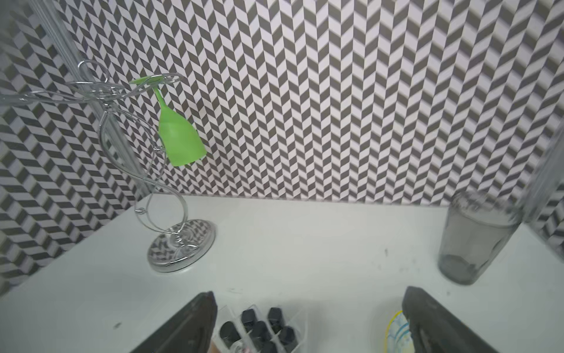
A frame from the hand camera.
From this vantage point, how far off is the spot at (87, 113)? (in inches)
Close to 22.6 inches.
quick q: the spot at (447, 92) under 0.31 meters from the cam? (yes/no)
no
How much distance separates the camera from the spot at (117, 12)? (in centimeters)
Estimated at 48.0 centimeters.
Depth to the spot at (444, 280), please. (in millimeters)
I'd say 359 millimeters.
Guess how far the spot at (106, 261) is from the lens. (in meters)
Looks like 0.490 meters.
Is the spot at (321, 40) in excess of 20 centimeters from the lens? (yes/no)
yes
